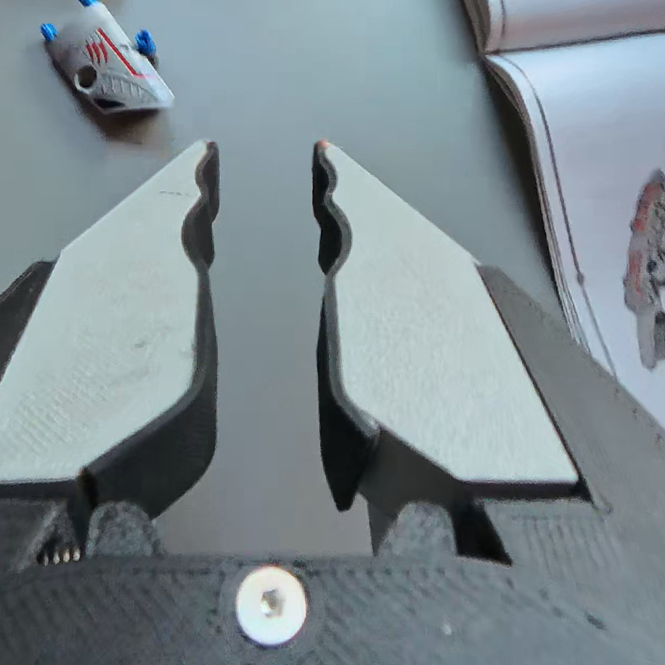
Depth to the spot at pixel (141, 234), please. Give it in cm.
9.6 centimeters
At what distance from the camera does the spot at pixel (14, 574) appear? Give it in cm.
5.9 centimeters
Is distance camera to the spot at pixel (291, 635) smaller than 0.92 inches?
no
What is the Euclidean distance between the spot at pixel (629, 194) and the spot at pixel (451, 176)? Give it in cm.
6.3 centimeters
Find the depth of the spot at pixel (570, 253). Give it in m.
0.213 meters
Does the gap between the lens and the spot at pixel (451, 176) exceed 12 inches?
no
